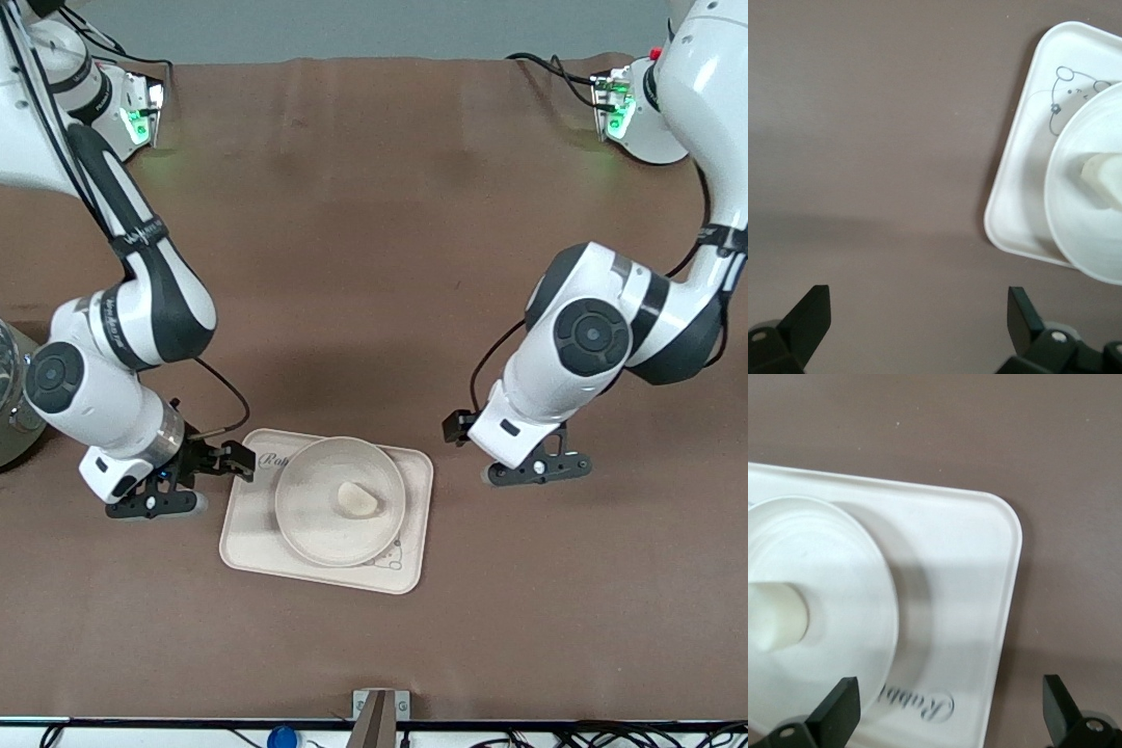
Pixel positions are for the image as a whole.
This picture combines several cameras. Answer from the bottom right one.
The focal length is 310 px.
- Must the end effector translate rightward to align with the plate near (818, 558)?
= No
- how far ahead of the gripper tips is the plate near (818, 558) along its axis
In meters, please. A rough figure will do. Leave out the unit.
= 0.12
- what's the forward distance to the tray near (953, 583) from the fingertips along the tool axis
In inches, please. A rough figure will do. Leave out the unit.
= 3
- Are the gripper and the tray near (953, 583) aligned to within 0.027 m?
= No
